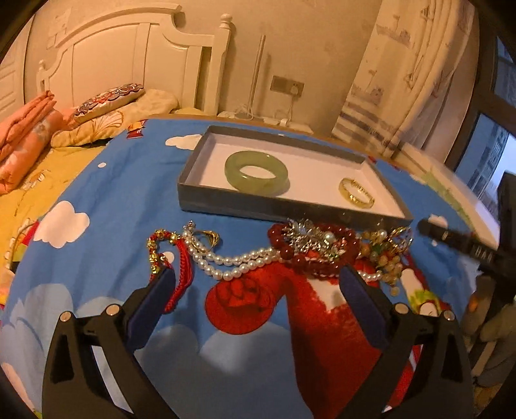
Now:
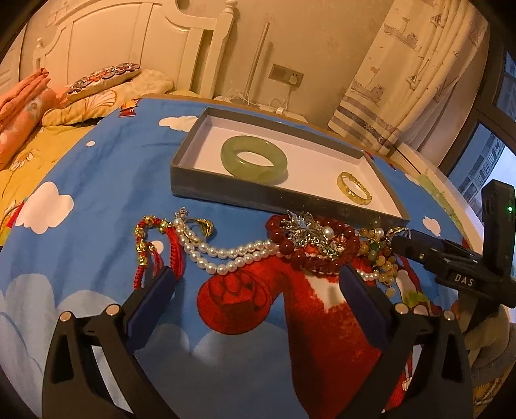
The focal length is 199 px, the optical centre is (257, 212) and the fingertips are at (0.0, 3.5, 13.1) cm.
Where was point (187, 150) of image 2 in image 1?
[193, 167]
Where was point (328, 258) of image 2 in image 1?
[328, 261]
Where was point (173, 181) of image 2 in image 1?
[181, 198]
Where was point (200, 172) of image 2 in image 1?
[205, 188]
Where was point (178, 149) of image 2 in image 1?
[184, 167]
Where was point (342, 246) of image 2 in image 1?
[343, 250]
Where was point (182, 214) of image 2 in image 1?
[189, 227]
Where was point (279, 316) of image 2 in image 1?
[282, 317]
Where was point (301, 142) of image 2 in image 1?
[303, 153]
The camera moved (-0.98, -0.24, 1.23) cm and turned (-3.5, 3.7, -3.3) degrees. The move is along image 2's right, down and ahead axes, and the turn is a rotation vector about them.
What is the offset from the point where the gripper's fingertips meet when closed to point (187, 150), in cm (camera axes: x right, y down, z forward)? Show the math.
Same point in image 1: (193, 167)
Lens distortion: small
With the camera's turn undone = (193, 167) rotated by (3.5, -3.7, 3.3) degrees = (180, 149)
Parallax in x = 180 - 187 = -7 px, too small to triangulate
Estimated depth ~ 19.9 cm
Right of the camera ~ -7.5 cm
Down from the camera ~ -6.7 cm
Offset = (right, down, depth) - fingertips = (-7.5, -6.7, 19.9) - (0.0, 3.5, 13.1) = (-7.5, -10.2, 6.8) cm
Is that point where the fingertips would close? no
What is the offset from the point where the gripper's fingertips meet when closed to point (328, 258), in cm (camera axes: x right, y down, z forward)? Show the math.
Same point in image 1: (328, 261)
Lens distortion: small
With the camera's turn undone = (328, 261) rotated by (3.5, -3.7, 3.3) degrees = (311, 251)
Parallax in x = 311 - 328 = -17 px
Pixels from centre = 311 - 257 = 54 px
Depth = (focal length * move right - pixels from centre * move ahead) / parallax = (199 * (-0.98) - 54 * 1.23) / (-17) = (-195.02 - 66.42) / (-17) = -261.44 / (-17) = 15.4 cm
Right of the camera ~ 5.8 cm
Down from the camera ~ 3.8 cm
Offset = (right, down, depth) - fingertips = (5.8, 3.8, 15.4) - (0.0, 3.5, 13.1) = (5.8, 0.3, 2.3) cm
Is that point where the fingertips would close? no
